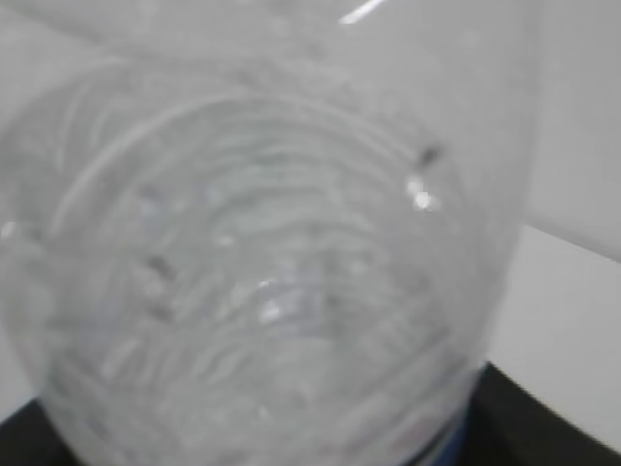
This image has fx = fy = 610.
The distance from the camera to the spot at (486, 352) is 39.3 cm.
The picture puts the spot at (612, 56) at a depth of 40.5 cm.
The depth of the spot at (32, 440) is 7.7 cm.
